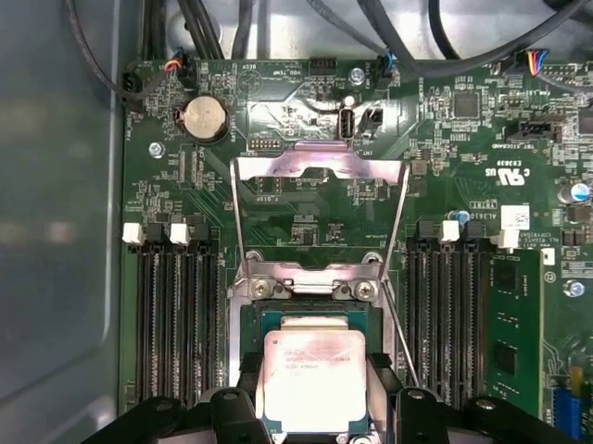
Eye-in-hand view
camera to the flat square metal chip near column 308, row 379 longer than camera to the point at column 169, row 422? yes
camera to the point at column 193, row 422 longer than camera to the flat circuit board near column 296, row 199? no
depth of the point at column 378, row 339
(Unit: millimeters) Its depth is about 167 millimeters.
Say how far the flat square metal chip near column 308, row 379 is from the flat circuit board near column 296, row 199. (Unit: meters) Approximately 0.079 meters.
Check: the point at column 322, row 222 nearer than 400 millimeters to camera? yes
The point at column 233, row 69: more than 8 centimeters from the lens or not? yes
